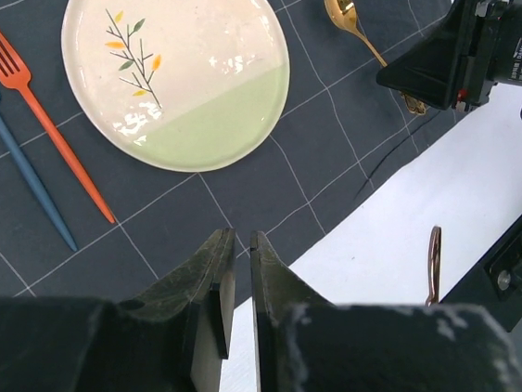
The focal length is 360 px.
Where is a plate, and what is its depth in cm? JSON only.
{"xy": [176, 55], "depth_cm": 33.5}
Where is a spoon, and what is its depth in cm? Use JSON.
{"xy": [340, 8], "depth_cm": 35.1}
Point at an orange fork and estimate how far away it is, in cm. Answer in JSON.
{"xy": [5, 61], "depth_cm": 28.4}
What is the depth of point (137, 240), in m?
0.331
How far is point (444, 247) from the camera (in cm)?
50.1
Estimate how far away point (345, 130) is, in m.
0.422
